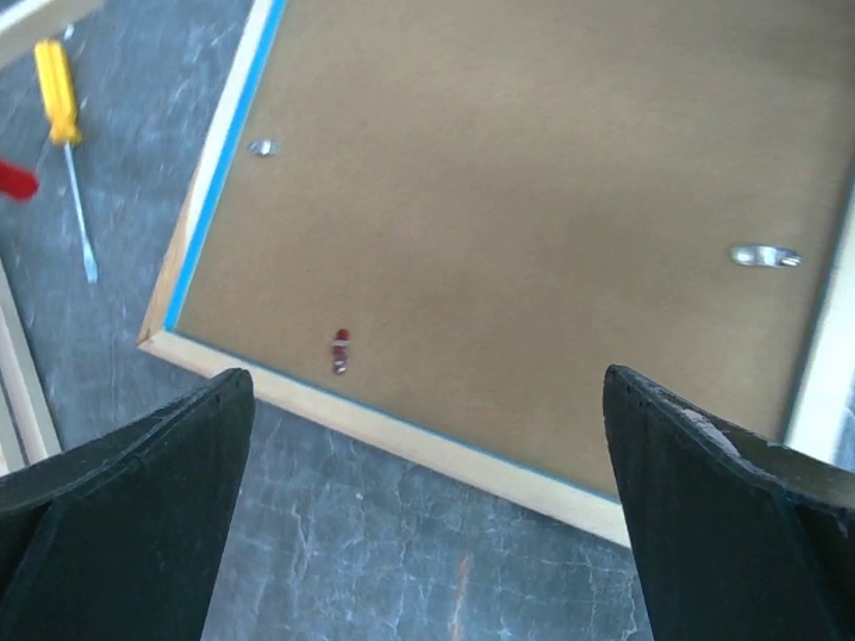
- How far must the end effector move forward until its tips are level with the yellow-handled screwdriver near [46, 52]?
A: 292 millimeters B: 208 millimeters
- A
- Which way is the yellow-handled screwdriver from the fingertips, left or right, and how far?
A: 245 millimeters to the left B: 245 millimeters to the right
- A
